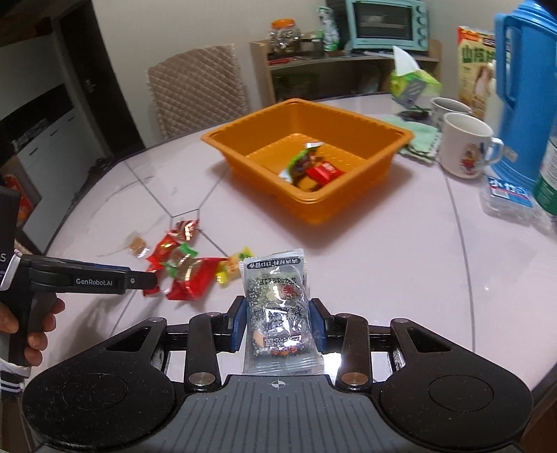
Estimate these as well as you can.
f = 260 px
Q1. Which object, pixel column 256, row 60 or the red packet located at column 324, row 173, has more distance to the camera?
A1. I think pixel column 256, row 60.

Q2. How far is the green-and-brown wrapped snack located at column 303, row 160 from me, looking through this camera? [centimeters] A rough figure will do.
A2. 37 centimeters from the camera.

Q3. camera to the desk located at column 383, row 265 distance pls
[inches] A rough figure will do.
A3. It's about 10 inches away.

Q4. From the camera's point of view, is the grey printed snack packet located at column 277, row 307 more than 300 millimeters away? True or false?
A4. false

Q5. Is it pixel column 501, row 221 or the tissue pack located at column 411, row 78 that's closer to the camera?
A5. Pixel column 501, row 221, I think.

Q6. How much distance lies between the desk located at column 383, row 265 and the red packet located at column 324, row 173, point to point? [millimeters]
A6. Close to 146 millimeters.

